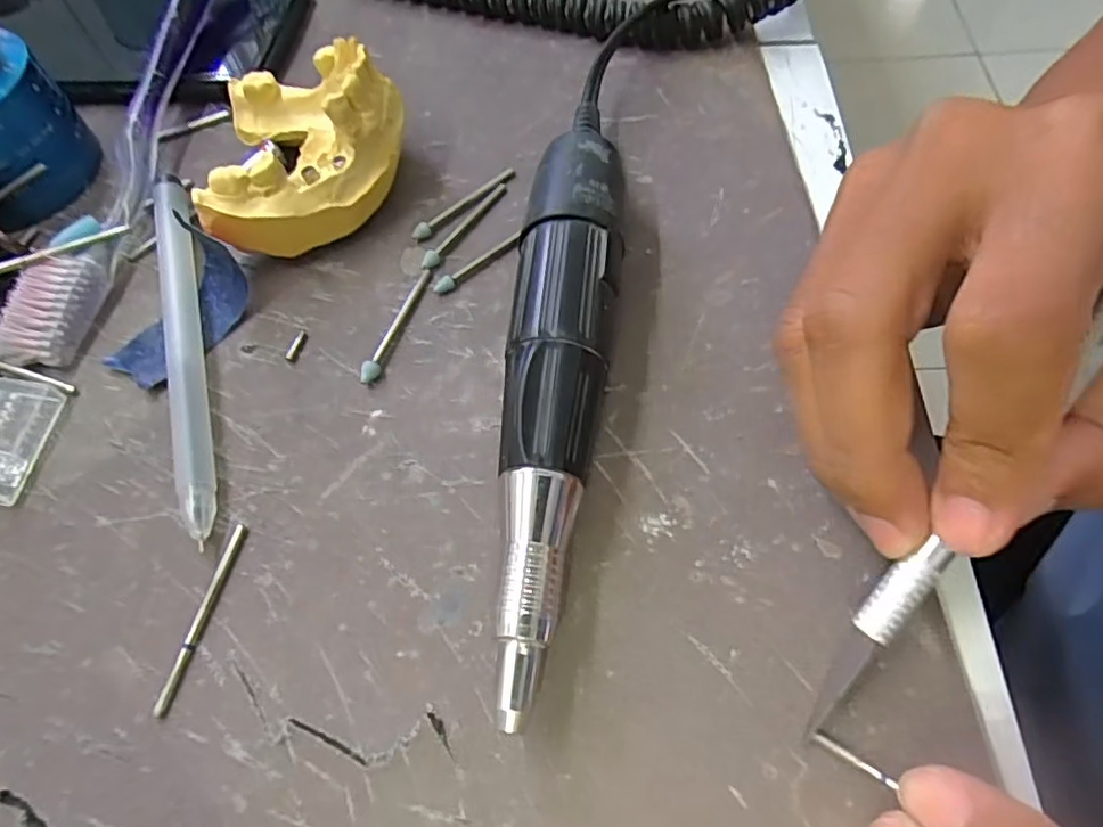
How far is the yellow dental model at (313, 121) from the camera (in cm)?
21.1
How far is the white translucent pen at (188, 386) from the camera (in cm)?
19.2
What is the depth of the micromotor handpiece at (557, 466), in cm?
17.2
